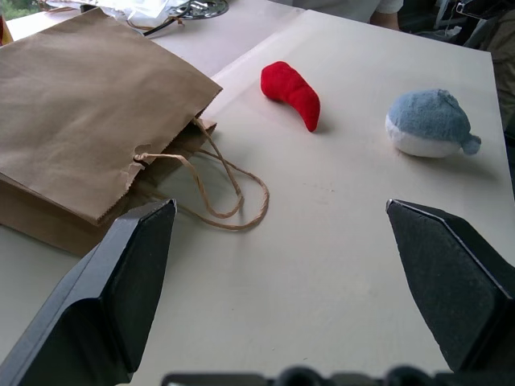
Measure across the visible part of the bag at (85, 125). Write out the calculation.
Actual size ~ 16.6 cm
Endpoints: (14, 41), (144, 195)
Size in the image = sqrt((144 - 14)**2 + (195 - 41)**2) = 202 px
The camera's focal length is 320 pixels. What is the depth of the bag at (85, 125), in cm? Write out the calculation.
Depth = focal length * actual size / size in the image = 320 * 16.6 / 202 = 26.3 cm
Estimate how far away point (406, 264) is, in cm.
9.4
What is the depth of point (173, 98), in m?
0.29
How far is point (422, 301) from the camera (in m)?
0.08
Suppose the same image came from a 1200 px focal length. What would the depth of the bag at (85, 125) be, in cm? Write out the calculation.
Depth = focal length * actual size / size in the image = 1200 * 16.6 / 202 = 98.6 cm
